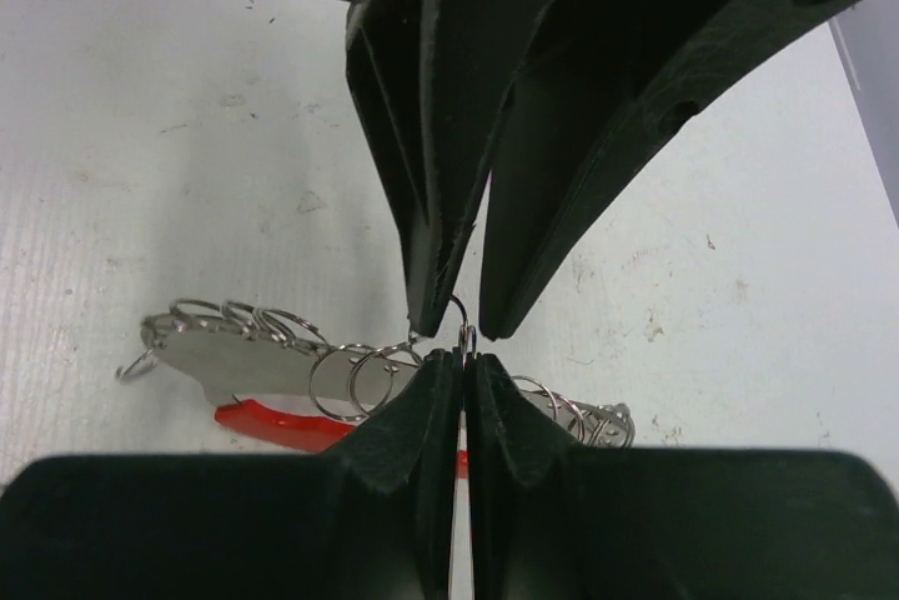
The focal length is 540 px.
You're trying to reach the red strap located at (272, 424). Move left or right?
From what I can see, left.
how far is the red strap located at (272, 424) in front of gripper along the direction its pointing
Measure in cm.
Estimated 1.3 cm.
